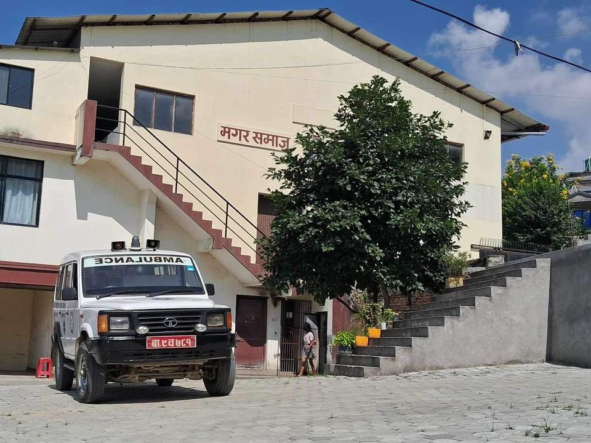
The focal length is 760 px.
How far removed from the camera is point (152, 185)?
19.1 metres

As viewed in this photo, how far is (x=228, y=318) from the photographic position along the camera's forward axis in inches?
431

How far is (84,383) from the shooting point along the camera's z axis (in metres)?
10.7

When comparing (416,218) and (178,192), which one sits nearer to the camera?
(416,218)

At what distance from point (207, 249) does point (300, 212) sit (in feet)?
13.8

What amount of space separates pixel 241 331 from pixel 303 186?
6.36 metres

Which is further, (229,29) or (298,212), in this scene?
(229,29)

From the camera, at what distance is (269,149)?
2318 centimetres

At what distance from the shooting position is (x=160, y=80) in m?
21.3

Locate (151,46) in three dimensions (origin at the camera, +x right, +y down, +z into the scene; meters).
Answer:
(-4.06, -4.96, 21.18)

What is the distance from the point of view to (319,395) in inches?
449

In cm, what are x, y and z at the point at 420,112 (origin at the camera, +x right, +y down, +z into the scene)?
(414, -363, 2555)

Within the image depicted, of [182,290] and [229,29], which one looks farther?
[229,29]

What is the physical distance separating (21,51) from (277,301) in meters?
9.79

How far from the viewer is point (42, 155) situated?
18.6m

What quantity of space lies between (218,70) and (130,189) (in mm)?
5017

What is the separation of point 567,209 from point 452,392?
23986mm

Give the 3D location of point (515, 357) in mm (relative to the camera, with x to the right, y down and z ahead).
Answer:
(4305, 2678, 15275)

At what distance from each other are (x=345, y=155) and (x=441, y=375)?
5003mm

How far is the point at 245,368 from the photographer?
2125 centimetres

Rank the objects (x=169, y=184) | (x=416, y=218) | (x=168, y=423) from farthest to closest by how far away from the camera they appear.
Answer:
(x=169, y=184) > (x=416, y=218) > (x=168, y=423)

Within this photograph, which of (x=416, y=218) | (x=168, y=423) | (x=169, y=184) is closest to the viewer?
(x=168, y=423)

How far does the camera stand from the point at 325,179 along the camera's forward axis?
16.3 meters
